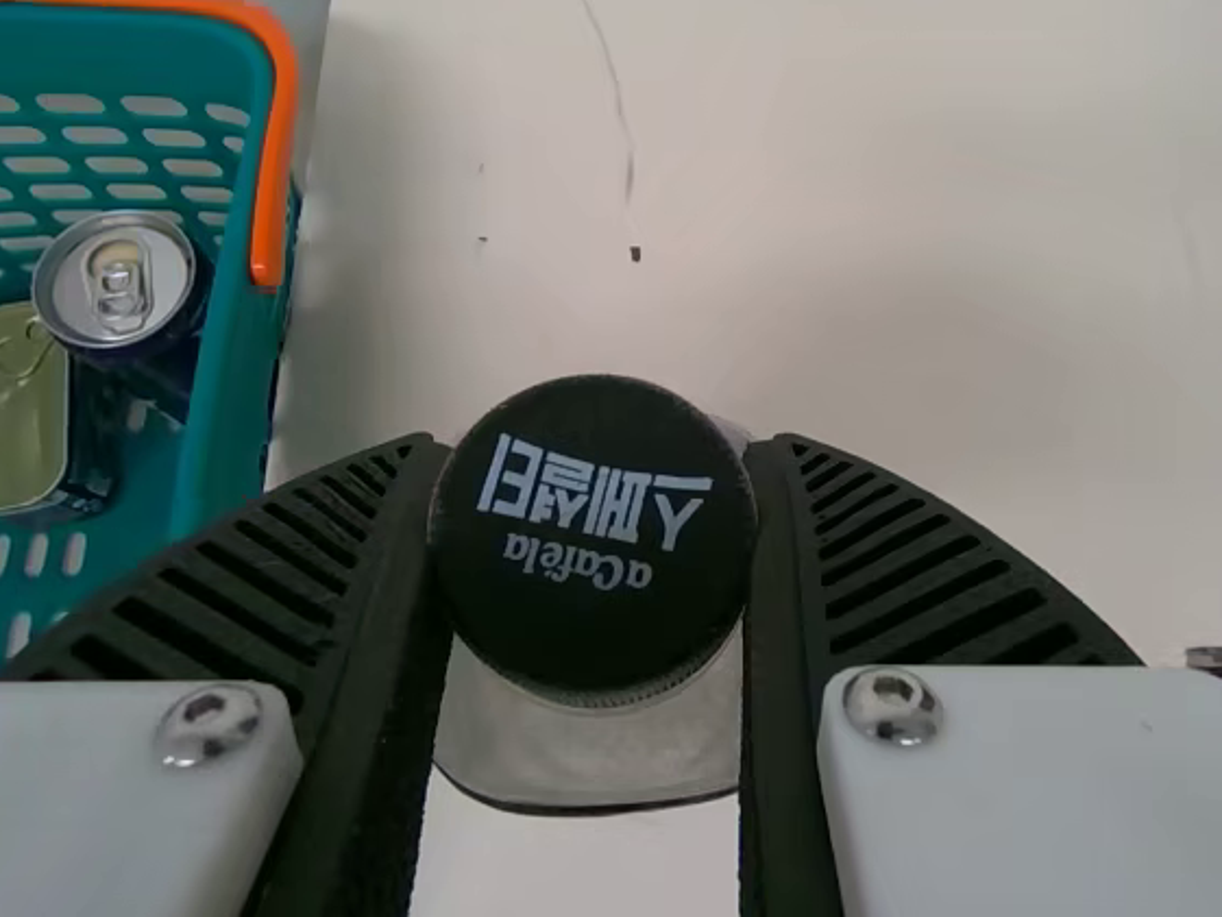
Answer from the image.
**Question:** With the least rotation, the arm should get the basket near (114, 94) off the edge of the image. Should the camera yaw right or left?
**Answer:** right

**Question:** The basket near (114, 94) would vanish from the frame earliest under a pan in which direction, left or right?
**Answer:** right

